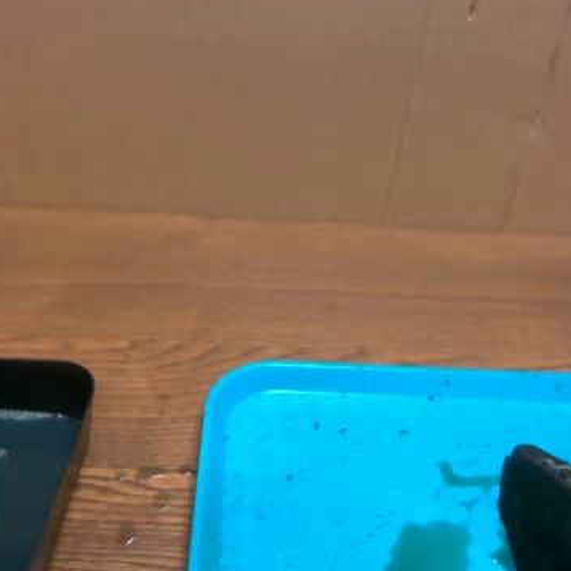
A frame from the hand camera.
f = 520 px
Q: Relative to my fingertips, how far to the side is the tray at 355,450?
A: Maybe 2.5 inches right.
Q: Question for the scene: gripper goes 10 inches ahead in its facing direction — is the tray at 355,450 still beyond it? (yes/no)
A: No.
